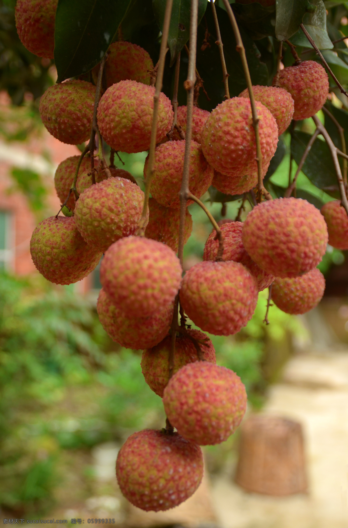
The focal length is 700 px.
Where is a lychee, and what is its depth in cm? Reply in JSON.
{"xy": [158, 469], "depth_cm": 28.1}
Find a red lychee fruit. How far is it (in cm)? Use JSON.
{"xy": [285, 236], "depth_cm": 27.6}
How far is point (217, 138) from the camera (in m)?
0.30
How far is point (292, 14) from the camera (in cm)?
35.0
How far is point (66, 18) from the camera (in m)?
0.34
